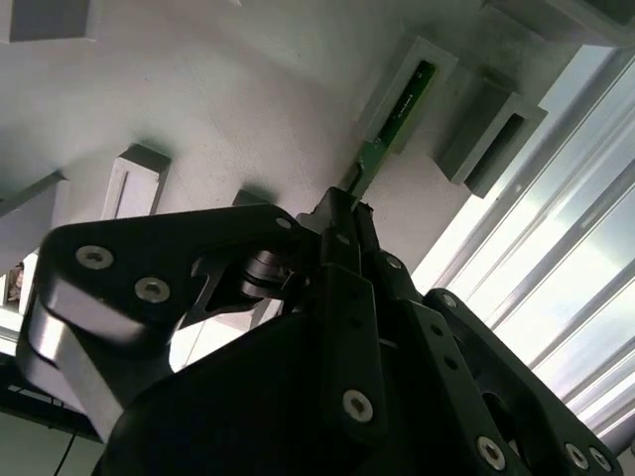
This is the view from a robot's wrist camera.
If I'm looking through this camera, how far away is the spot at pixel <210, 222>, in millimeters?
The camera sees the spot at pixel <210, 222> at a depth of 98 mm.
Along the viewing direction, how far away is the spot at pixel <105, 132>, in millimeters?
Relative to the camera, the spot at pixel <105, 132> sits at a depth of 156 mm.
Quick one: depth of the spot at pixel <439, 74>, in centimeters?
The spot at pixel <439, 74> lies at roughly 12.2 cm from the camera.
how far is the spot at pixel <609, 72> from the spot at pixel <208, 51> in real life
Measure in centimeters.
The real-world distance between the spot at pixel <208, 51> and the spot at pixel <609, 72> is approximately 15.2 cm.
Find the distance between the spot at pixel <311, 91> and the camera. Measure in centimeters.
Seen from the camera, the spot at pixel <311, 91> lies at a depth of 14.7 cm.
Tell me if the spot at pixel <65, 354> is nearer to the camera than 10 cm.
yep
